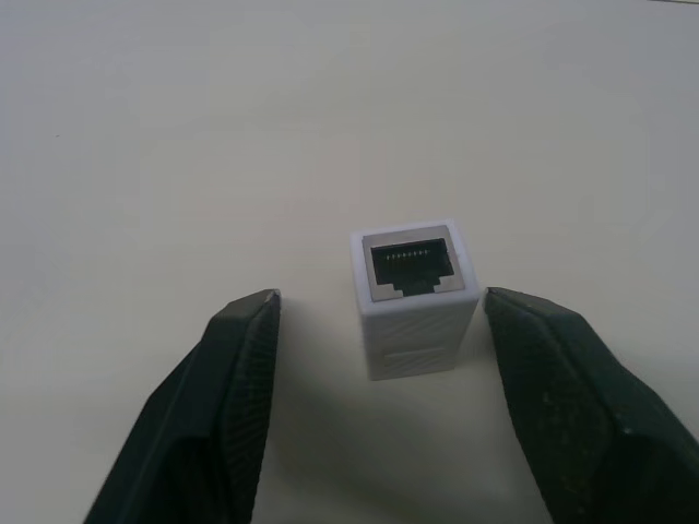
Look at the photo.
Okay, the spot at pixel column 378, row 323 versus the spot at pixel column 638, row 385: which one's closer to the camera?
spot at pixel column 638, row 385

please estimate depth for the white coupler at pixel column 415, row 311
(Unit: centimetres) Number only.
8.1

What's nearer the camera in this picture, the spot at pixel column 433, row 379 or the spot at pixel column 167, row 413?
spot at pixel column 167, row 413

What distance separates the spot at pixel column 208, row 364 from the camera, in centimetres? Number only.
6.6

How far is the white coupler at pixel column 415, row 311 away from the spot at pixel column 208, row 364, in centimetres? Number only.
3.8

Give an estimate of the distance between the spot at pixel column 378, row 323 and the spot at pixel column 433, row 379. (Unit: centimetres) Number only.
2.5

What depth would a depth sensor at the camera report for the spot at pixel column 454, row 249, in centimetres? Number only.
8.4

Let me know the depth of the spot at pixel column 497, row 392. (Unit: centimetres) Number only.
9.3

